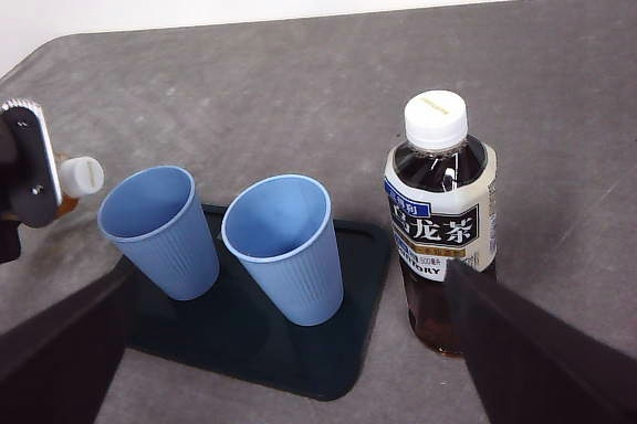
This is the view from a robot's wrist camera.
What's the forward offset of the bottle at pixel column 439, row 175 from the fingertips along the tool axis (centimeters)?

13cm.

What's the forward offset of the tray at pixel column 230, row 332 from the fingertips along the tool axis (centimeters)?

23cm.

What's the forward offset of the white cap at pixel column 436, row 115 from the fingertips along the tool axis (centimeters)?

14cm.

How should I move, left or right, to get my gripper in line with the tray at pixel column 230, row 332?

Pretty sure it's left.

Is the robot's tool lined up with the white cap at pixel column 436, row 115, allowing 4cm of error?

no

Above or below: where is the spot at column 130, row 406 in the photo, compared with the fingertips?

The spot at column 130, row 406 appears below the fingertips in the photo.

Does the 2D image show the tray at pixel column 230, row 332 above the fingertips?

No.

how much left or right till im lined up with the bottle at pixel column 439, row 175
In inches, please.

Around 3in right.

